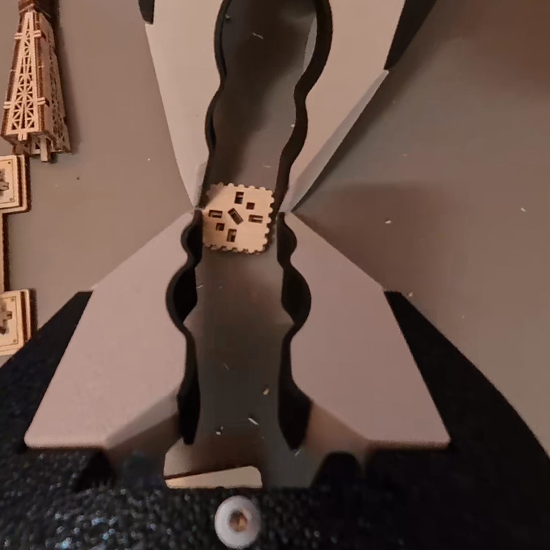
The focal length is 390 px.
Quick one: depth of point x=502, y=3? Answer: Approx. 176 mm
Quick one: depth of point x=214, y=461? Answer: Approx. 151 mm
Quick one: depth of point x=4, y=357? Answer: Approx. 149 mm
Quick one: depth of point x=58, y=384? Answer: Approx. 70 mm
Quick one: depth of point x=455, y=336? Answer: Approx. 161 mm
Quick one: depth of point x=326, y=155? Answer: Approx. 141 mm
